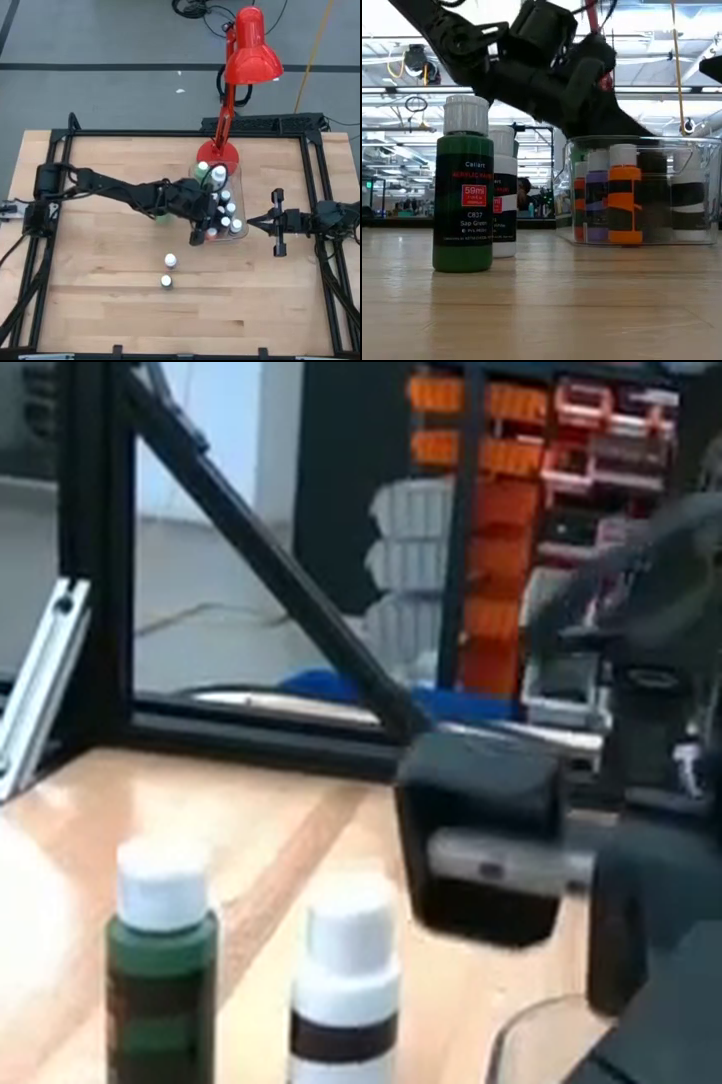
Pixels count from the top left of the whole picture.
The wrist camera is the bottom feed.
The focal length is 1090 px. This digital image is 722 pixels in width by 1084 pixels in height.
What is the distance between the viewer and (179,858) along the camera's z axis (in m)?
0.360

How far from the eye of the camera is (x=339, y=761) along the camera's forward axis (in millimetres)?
729

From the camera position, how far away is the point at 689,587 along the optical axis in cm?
64.8

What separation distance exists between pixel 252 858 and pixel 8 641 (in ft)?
10.079

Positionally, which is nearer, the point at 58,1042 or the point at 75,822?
the point at 58,1042

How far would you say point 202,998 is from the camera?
1.207 feet

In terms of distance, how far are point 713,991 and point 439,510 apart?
251.0 cm

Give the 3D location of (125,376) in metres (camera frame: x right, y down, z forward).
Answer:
(-0.129, -0.199, 0.692)

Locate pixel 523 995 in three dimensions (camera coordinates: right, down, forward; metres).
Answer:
(0.070, 0.119, 0.468)

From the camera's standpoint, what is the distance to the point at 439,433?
2.545m

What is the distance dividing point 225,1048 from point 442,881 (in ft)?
0.671

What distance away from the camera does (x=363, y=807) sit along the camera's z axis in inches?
26.79

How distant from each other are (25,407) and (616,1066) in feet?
18.526

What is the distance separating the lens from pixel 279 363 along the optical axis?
4687 mm

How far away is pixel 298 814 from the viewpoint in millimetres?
664

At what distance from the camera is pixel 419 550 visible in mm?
2598

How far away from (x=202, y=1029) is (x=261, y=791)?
1.091 ft

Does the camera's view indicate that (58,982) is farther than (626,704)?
No

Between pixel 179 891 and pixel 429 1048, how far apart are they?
0.434ft

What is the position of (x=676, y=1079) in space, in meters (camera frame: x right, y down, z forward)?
(0.020, 0.023, 0.067)

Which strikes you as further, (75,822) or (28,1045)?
(75,822)
